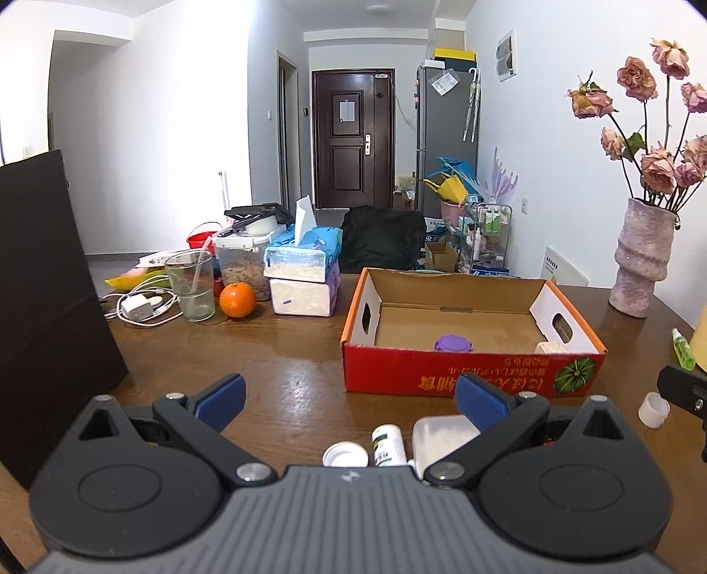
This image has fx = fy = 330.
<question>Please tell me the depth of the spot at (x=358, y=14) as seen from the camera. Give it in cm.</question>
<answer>289.8 centimeters.</answer>
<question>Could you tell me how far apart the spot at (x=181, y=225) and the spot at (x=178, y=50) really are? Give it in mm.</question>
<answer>About 1727 millimeters.</answer>
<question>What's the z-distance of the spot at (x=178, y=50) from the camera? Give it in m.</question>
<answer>It's about 2.057 meters away.</answer>
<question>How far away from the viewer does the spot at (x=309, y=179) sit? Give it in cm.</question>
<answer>The spot at (x=309, y=179) sits about 450.9 centimeters away.</answer>
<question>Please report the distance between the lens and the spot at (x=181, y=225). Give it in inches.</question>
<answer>Its depth is about 111.2 inches.</answer>
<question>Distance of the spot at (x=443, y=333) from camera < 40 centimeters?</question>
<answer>No.</answer>
